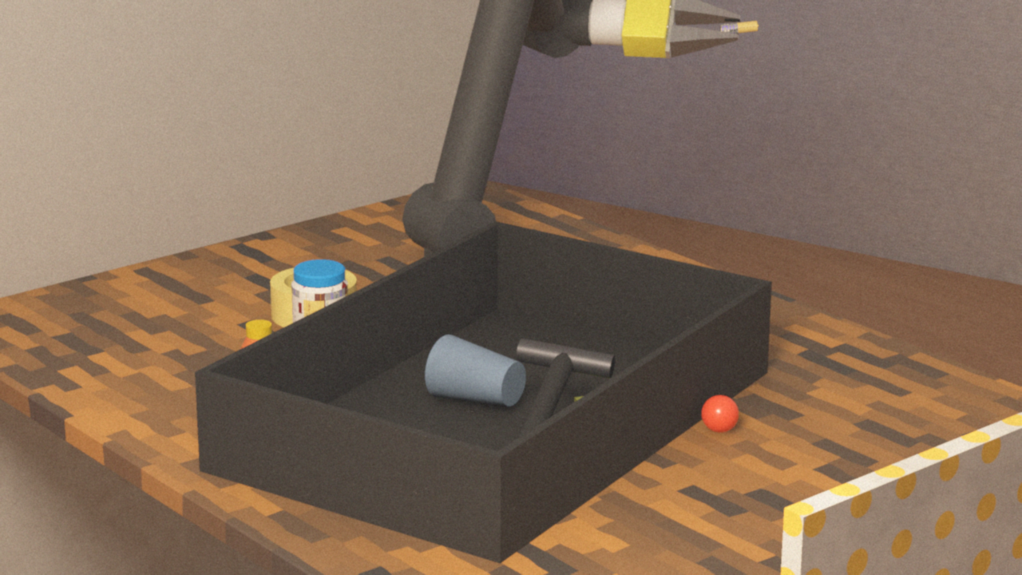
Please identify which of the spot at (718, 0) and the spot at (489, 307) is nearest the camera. spot at (489, 307)
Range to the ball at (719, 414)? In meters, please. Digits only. 2.7
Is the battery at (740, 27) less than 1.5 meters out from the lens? No
